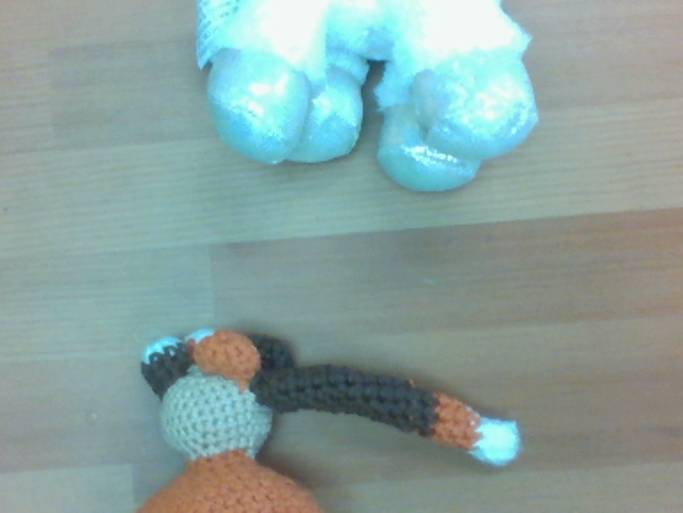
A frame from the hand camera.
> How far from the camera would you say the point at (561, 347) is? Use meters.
0.476 meters
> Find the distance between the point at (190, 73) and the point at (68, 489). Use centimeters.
19.7 centimeters
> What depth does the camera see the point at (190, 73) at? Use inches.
19.4 inches
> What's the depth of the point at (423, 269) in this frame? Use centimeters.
48.0 centimeters
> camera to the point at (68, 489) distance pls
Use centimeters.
47.6 centimeters
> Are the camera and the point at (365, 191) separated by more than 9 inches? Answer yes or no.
yes
